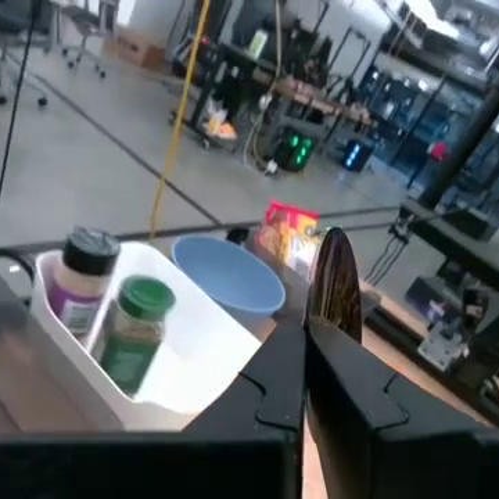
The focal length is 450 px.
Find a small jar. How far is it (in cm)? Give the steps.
Pixel: (82, 270)
Opposite edges: (54, 270), (104, 288)
Span in pixels = sqrt((104 - 54)^2 + (288 - 270)^2) = 53 px
True span: about 4.3 cm
Depth = focal length * true span / span in pixels = 450 * 4.3 / 53 = 36.5 cm
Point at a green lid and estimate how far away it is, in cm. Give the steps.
Pixel: (147, 298)
Opposite edges: (119, 293), (173, 304)
Span in pixels = sqrt((173 - 119)^2 + (304 - 293)^2) = 55 px
True span: about 4.3 cm
Depth = focal length * true span / span in pixels = 450 * 4.3 / 55 = 35.2 cm
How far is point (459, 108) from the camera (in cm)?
490.8
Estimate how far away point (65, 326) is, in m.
0.388
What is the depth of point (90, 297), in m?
0.382
